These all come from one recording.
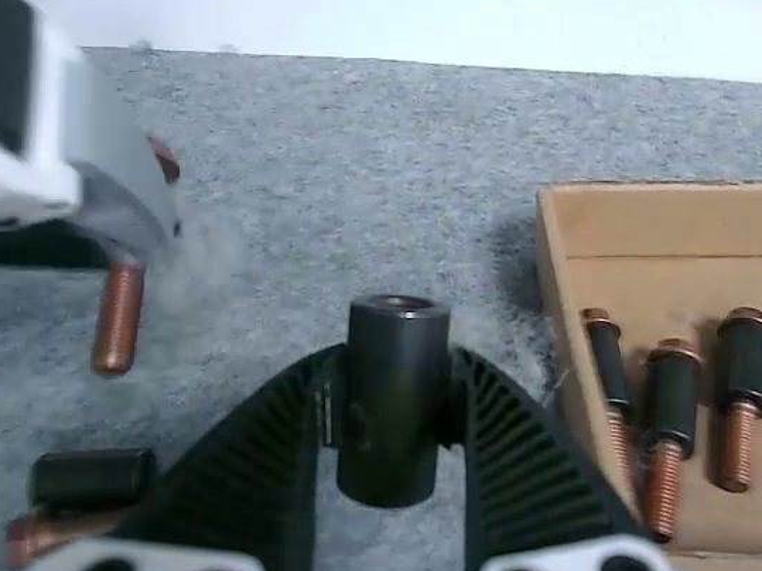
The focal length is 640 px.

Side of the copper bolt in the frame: left.
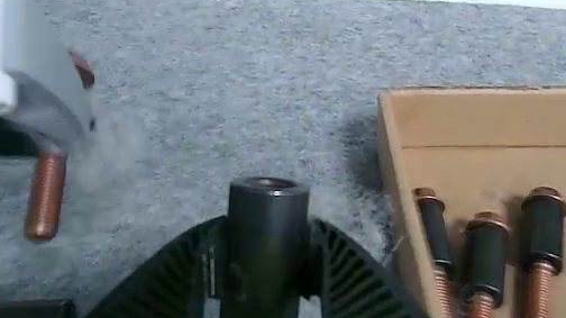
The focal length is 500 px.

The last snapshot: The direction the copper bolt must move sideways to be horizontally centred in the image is right.
